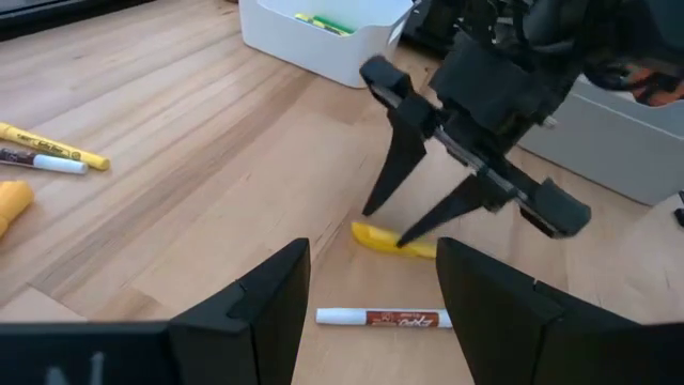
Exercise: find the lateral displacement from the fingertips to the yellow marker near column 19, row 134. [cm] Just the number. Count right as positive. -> -25.4
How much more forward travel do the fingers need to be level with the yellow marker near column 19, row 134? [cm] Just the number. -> 15.9
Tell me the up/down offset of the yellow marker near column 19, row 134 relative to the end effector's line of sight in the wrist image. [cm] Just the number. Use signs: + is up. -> +1.1
